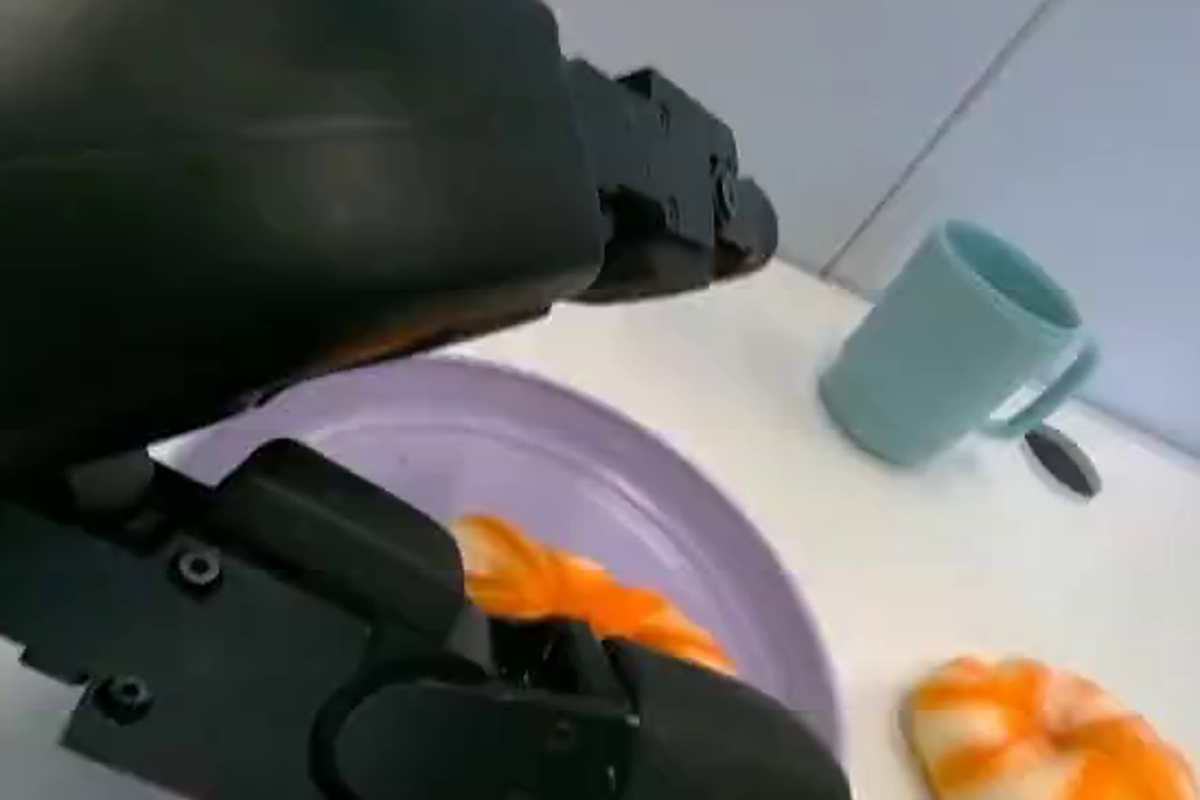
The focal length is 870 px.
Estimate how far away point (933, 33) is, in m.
0.40
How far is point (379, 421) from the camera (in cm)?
27.3
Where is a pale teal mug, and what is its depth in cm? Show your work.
Location: (971, 323)
Endpoints: (885, 459), (1038, 267)
Size in the image = √((1038 - 885)² + (459 - 267)²) = 246 px
Actual size ≈ 10.8 cm
Depth = focal length × actual size / size in the image = 870 × 10.8 / 246 = 38.2 cm
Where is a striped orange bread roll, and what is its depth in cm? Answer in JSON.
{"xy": [1054, 783], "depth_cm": 26.6}
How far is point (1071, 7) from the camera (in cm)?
39.0
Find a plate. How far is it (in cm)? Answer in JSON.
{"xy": [456, 435], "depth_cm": 28.8}
